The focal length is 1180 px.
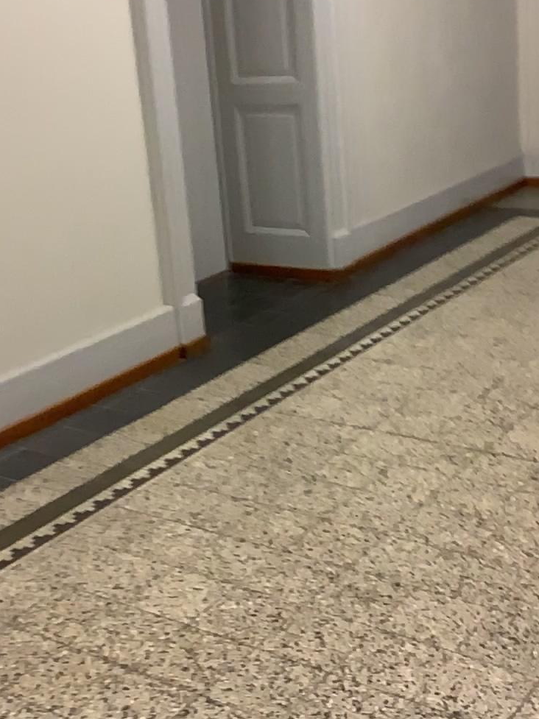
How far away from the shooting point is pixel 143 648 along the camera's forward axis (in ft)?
9.12

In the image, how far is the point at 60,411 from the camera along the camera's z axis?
4252mm

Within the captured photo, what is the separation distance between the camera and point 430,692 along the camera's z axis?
253 centimetres

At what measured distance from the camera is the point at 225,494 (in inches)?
139

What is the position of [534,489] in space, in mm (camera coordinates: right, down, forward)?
(760, 368, 3417)

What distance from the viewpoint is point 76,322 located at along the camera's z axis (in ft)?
14.2

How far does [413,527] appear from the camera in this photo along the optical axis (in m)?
3.26

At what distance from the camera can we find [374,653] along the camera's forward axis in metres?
2.69

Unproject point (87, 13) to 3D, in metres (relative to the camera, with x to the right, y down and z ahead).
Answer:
(-0.65, -1.24, 4.16)

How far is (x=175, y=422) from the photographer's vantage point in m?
4.08

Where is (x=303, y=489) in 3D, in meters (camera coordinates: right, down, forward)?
(0.10, 0.38, 3.53)

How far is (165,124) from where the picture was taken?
15.0 ft
